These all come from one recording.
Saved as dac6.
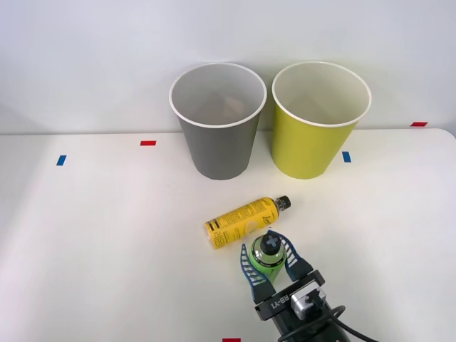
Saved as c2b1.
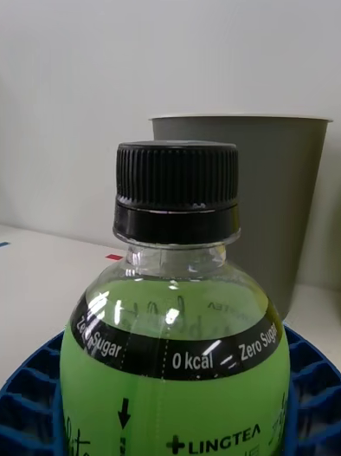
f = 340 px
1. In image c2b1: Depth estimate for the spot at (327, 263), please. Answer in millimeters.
The depth is 480 millimeters.
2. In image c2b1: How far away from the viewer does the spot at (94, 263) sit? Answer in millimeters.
Around 572 millimeters.
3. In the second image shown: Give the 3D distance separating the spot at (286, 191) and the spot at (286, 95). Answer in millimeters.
Straight line: 185 millimeters.
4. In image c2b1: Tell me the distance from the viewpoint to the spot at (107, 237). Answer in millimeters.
The spot at (107, 237) sits about 662 millimeters away.
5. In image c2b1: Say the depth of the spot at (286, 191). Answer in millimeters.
That's 332 millimeters.
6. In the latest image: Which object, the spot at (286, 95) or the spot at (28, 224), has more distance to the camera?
The spot at (28, 224) is further away.
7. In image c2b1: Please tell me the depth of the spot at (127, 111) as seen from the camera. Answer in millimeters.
I'd say 564 millimeters.
